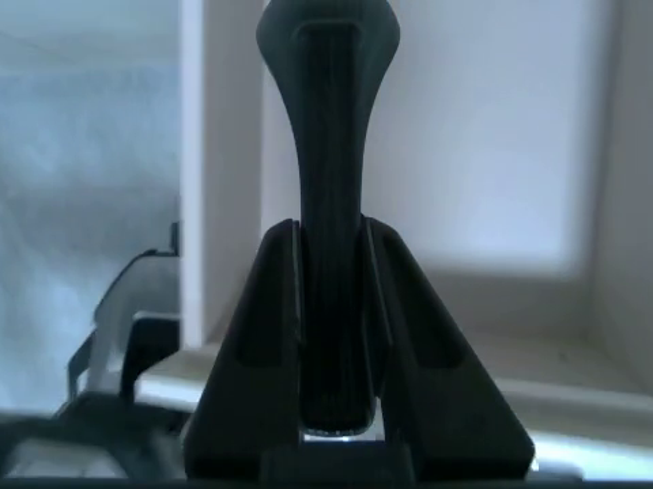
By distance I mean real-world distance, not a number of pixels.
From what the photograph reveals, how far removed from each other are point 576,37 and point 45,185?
40.30 inches

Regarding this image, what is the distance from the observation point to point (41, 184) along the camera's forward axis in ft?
3.163

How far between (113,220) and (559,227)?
0.857 meters

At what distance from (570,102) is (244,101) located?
0.306 metres

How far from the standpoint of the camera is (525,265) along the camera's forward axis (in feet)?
1.434

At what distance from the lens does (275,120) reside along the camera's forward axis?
0.466m

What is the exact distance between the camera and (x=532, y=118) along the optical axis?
0.435 meters

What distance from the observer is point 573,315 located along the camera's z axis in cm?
43.1

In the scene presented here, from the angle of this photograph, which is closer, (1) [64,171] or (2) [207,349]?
(2) [207,349]

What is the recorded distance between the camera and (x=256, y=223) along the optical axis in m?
0.460

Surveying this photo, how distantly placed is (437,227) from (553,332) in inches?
5.77

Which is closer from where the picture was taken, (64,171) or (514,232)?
(514,232)

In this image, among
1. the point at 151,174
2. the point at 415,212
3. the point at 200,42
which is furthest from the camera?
the point at 151,174

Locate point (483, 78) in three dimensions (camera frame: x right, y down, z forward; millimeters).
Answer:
(152, -162, 440)

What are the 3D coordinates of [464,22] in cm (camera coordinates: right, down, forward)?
(13.3, -21.6, 43.7)

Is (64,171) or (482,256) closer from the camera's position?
(482,256)

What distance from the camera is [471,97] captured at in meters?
0.444

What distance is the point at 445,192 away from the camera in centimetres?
45.1

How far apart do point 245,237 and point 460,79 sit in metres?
0.262

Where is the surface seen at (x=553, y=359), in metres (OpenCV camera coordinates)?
(0.190, 0.097, 0.386)

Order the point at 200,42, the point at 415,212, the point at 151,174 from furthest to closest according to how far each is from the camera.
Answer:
the point at 151,174 > the point at 415,212 > the point at 200,42

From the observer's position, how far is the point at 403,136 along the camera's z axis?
0.459 metres
